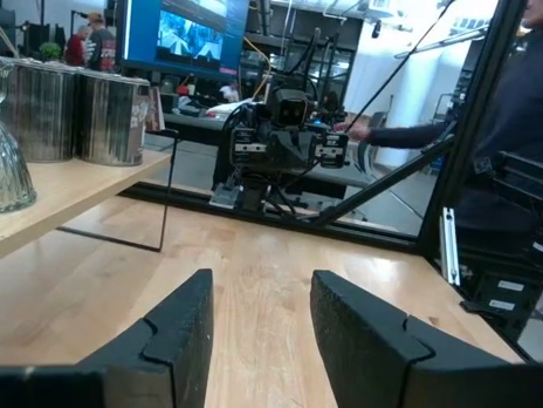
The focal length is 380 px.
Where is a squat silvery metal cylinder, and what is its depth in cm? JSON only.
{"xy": [112, 95], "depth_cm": 38.3}
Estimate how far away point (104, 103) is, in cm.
38.3
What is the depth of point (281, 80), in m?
0.617
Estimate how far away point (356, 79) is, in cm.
360.4
